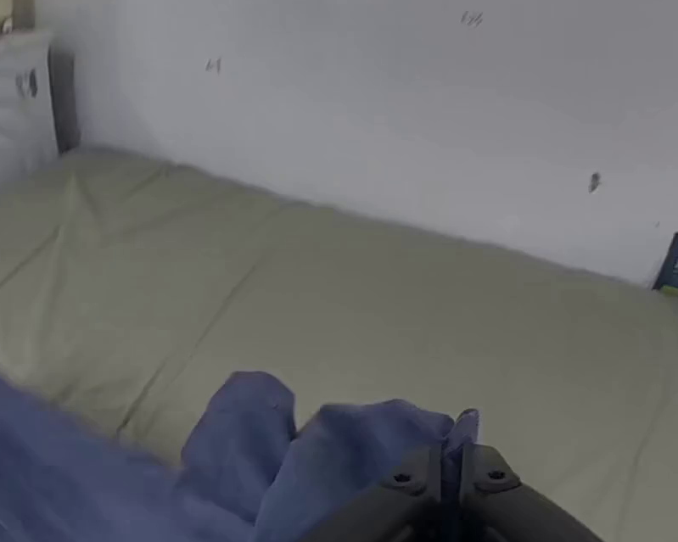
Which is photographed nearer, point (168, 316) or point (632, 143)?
point (168, 316)

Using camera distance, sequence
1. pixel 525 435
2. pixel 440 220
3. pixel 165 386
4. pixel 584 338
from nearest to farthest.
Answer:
pixel 525 435 < pixel 165 386 < pixel 584 338 < pixel 440 220

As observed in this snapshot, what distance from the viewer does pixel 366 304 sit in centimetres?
82.1

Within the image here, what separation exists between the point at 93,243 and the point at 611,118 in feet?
3.565

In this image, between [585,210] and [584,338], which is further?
[585,210]

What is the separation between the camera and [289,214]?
1.071 metres

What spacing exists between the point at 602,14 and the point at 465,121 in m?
0.371

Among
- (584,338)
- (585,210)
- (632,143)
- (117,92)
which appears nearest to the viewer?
(584,338)

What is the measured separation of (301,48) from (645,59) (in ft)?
2.483

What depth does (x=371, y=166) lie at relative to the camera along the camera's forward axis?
3.676 ft

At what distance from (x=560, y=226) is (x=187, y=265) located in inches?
31.21

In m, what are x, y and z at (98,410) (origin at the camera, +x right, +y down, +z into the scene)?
(-0.333, 0.186, 0.599)

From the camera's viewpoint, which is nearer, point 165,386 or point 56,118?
point 165,386

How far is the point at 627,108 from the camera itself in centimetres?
81.4

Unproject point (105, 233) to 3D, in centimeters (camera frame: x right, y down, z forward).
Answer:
(-49.5, -7.2, 95.5)

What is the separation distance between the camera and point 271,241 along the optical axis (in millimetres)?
976

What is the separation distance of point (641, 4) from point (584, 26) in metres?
0.128

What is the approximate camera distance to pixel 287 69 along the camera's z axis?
1.089m

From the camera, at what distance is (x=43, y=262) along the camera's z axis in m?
0.854

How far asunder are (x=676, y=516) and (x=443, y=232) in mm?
806

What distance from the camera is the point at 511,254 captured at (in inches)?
38.83

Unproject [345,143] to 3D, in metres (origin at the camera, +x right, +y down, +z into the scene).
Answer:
(0.010, -0.299, 1.119)

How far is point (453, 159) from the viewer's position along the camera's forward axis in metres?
1.029
